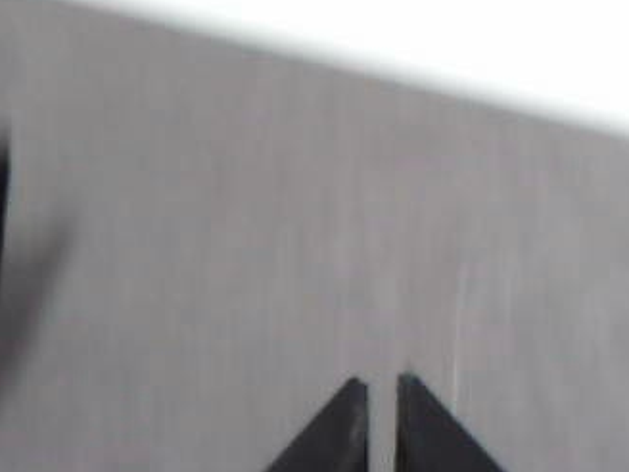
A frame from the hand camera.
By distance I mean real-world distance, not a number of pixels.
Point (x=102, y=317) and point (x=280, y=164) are 185 mm apart.
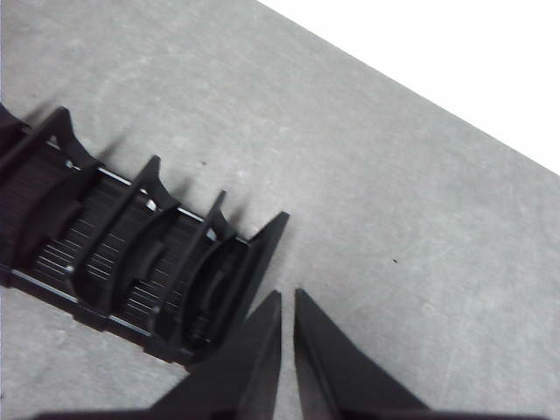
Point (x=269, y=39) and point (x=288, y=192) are 232 mm apart.
